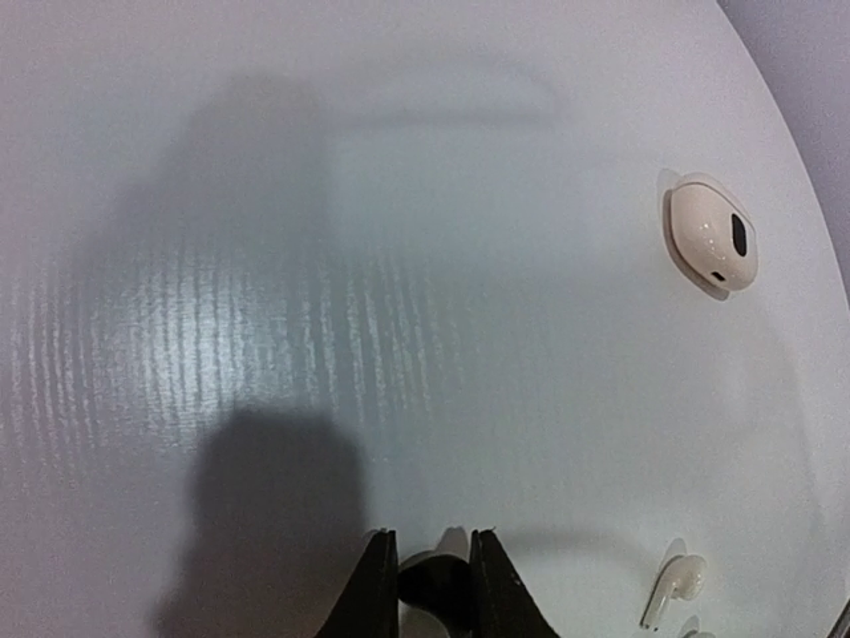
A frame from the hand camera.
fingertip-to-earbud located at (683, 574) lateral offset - 9.0 centimetres to the right
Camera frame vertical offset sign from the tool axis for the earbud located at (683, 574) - down
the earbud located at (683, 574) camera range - 12.5 centimetres
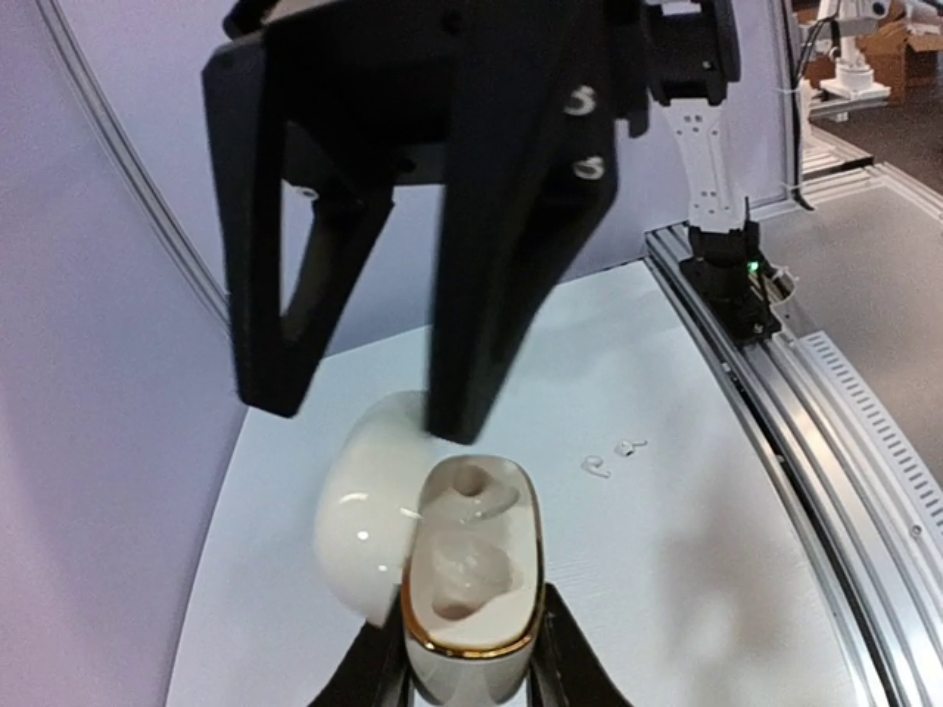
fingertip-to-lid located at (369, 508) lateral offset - 1.5 centimetres to the left
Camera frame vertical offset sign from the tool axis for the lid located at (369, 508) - up
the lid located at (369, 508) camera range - 7.2 centimetres
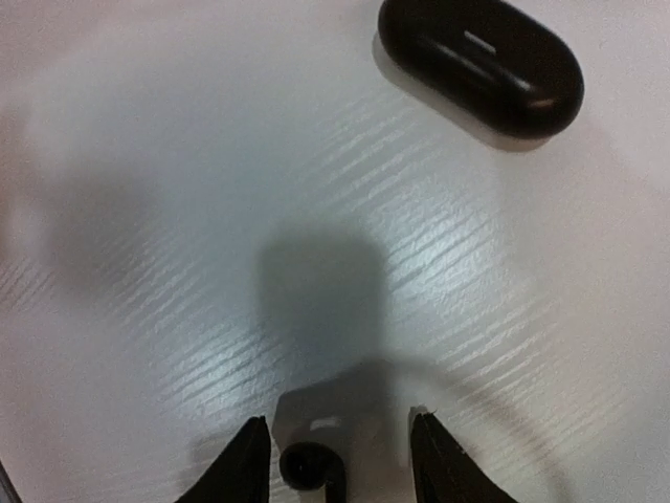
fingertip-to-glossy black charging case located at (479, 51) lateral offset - 3.8 centimetres to the right
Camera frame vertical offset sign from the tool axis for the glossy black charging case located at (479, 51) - up
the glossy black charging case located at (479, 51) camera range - 8.1 centimetres
